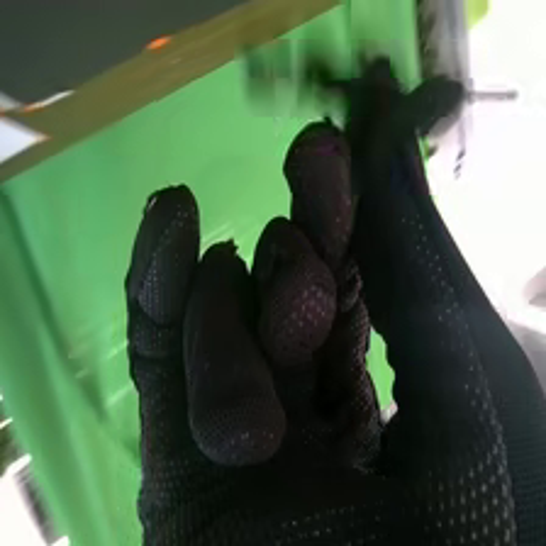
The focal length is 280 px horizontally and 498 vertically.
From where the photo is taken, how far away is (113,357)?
3.836 ft

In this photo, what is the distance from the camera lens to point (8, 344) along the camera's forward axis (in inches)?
41.43

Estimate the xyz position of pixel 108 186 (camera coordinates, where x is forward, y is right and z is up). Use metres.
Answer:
(1.124, -0.687, 0.196)

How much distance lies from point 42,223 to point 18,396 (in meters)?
0.393

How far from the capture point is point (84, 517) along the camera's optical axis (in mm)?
1167

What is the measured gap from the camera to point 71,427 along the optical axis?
1138 millimetres

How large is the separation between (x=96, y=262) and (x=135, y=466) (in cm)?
53.1

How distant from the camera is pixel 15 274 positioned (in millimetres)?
1055

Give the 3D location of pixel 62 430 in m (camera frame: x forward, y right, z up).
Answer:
(1.127, -0.882, -0.369)

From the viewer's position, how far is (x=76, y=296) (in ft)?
3.686

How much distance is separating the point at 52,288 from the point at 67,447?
0.375 metres

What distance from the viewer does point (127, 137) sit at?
1.122 m

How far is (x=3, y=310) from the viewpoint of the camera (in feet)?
3.416

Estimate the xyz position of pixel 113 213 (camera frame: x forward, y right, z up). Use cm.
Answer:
(113.7, -67.4, 13.6)

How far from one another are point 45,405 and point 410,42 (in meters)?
1.837

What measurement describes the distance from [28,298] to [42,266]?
85 millimetres

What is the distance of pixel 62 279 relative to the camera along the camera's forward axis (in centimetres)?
110.6

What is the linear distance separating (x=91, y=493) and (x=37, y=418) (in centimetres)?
27.3
